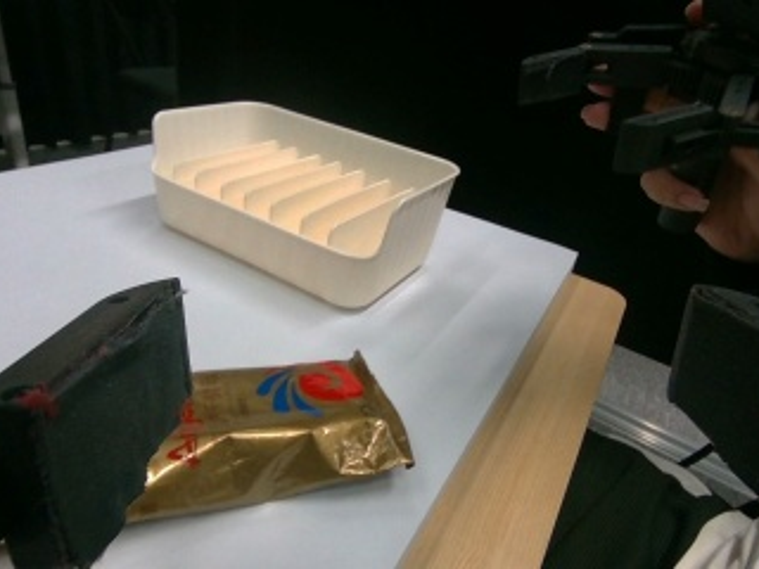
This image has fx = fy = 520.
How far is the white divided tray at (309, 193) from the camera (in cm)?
44.3
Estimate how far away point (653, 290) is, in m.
1.076
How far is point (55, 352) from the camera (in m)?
0.062
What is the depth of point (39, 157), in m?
2.227
